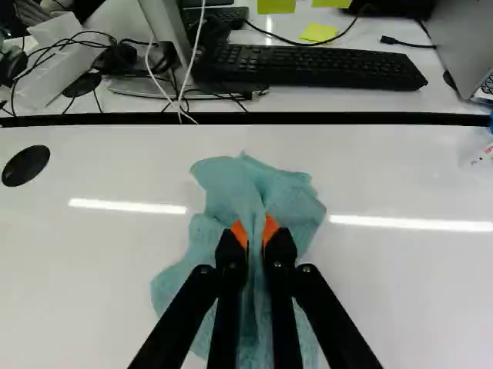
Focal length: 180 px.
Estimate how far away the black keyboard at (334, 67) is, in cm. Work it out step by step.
Actual size ~ 42.9 cm
Opposite edges: (199, 61), (419, 71)
Size in the image = sqrt((419 - 199)**2 + (71 - 61)**2) = 220 px
Distance = focal length * actual size / size in the image = 180 * 42.9 / 220 = 35.1 cm
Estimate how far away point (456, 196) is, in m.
0.253
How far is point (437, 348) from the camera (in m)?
0.178
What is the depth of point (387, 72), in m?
0.341
